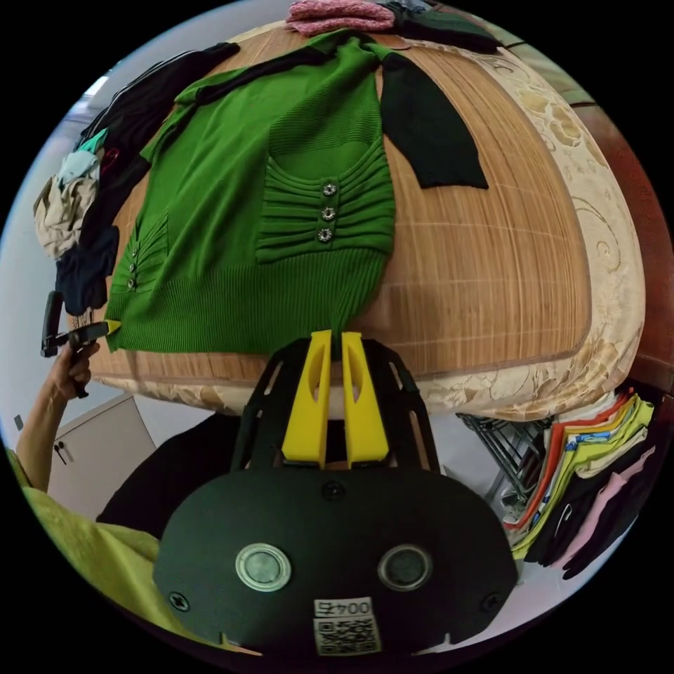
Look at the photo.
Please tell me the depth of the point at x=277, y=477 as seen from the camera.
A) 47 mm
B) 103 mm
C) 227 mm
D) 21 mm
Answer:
A
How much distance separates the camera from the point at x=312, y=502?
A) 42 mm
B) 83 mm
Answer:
A
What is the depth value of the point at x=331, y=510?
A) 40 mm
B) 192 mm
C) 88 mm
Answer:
A
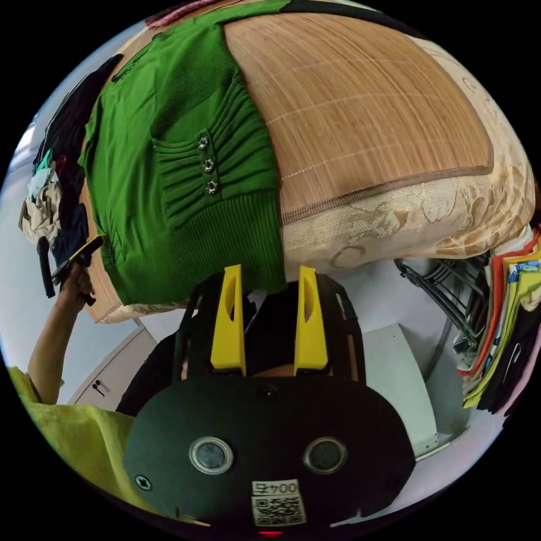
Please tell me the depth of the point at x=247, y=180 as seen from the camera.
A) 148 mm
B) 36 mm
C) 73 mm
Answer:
A
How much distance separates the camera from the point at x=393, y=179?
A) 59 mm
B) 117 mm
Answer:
B
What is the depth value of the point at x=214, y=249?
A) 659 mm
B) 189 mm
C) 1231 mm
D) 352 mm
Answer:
B
